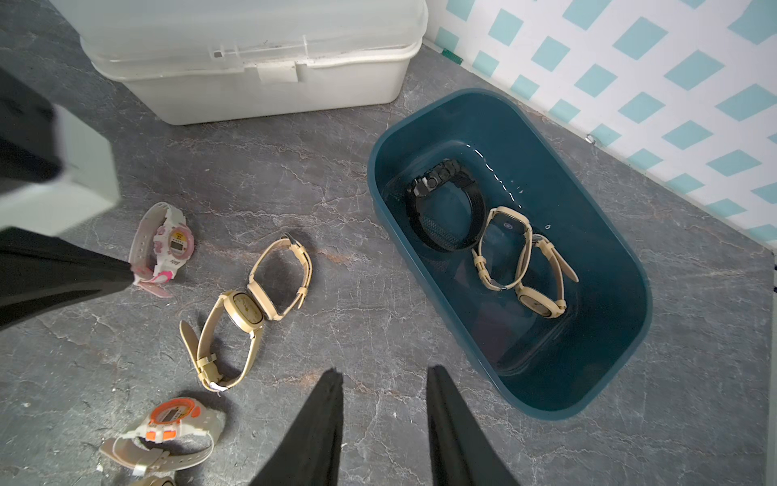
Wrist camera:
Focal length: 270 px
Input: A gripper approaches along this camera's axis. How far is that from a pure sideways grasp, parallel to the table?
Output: 73 degrees
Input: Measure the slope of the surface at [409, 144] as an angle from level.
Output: 84 degrees
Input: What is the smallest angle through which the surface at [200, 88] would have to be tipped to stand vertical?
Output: 6 degrees
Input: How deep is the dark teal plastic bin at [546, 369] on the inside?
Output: 6.5 cm
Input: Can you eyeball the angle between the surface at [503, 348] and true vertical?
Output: 89 degrees
